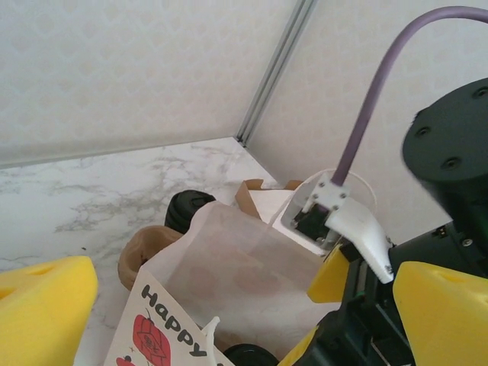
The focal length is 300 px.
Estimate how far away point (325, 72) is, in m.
0.771
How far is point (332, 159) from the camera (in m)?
0.809
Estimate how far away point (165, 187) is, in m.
0.668
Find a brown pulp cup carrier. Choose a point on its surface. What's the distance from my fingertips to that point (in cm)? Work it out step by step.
Where the fingertips would meet: pixel (245, 274), depth ≈ 9.5 cm
Brown pulp cup carrier: pixel (151, 239), depth ≈ 47.7 cm
Ahead = object depth − fingertip depth = 47.7 − 9.5 = 38.2 cm
Right of the fingertips ≈ -14.8 cm
Down from the fingertips ≈ 6.3 cm
Total distance = √(ahead² + right² + down²) = √(38.2² + (-14.8)² + 6.3²) = 41.4 cm
